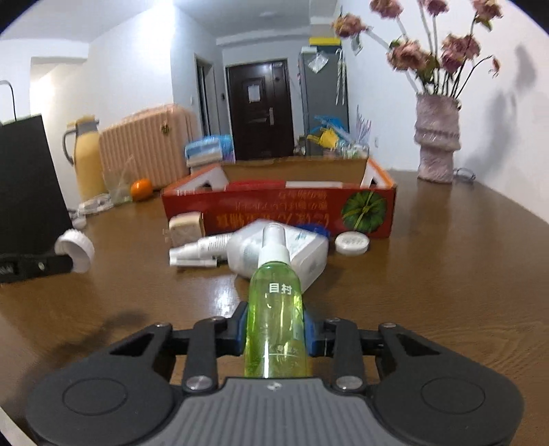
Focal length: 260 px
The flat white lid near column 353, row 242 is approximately 4.2cm in width.
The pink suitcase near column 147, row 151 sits 60.9cm from the camera.
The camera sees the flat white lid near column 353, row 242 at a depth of 29.4cm.
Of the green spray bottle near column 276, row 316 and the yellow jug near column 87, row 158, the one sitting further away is the yellow jug.
